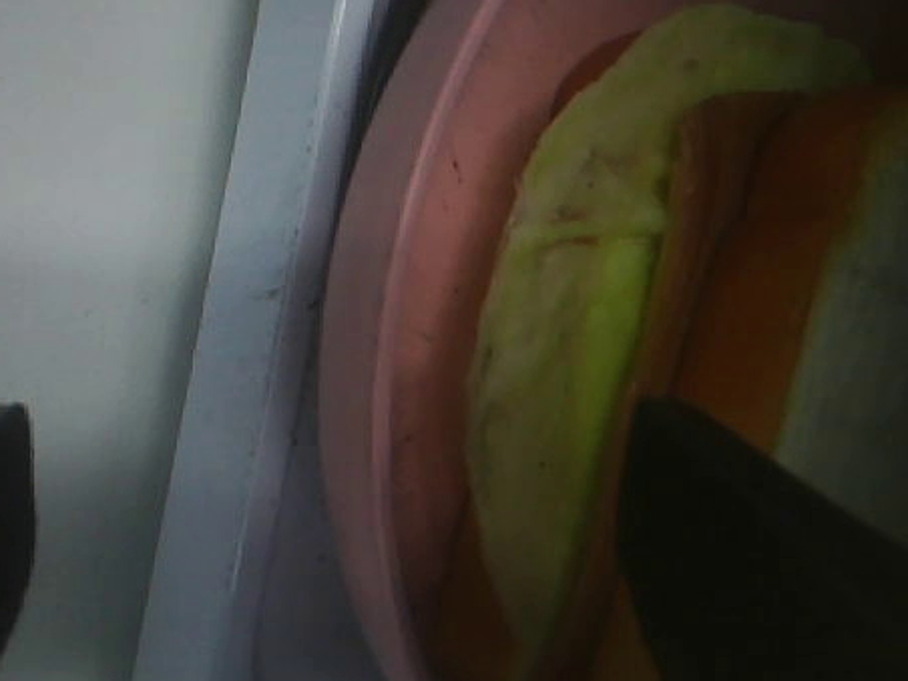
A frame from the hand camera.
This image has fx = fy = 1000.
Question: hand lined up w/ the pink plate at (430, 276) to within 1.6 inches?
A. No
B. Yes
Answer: B.

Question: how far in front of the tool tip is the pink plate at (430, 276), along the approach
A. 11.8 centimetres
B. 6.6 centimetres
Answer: B.

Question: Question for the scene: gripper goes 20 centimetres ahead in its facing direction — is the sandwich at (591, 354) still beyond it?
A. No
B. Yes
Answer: A.

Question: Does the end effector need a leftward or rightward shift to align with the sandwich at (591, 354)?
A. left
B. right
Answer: B.

